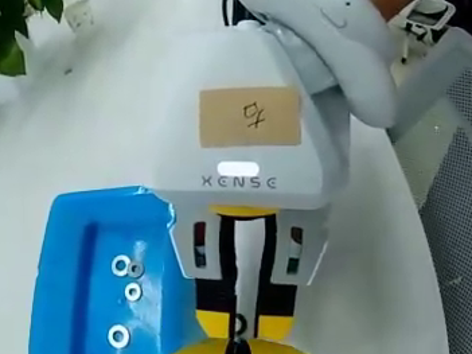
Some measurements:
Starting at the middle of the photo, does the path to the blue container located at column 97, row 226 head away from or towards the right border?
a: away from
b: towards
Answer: a
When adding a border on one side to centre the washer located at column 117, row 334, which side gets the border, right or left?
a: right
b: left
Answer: b
